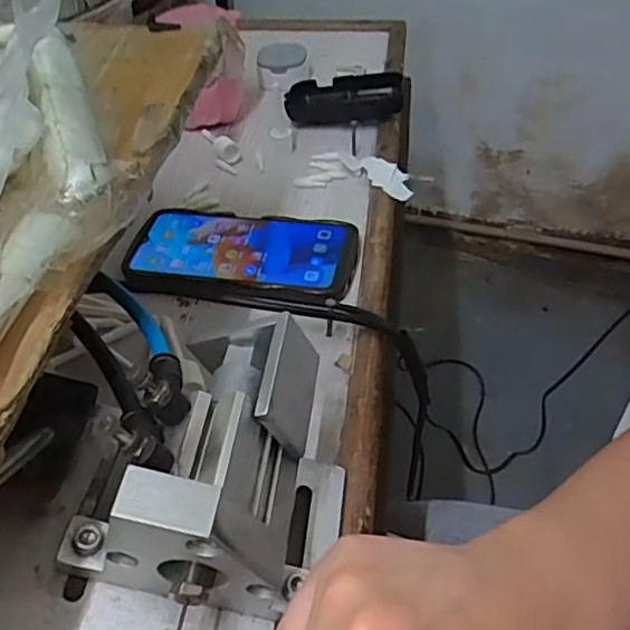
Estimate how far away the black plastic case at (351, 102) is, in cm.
62.6
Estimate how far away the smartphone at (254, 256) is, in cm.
48.8
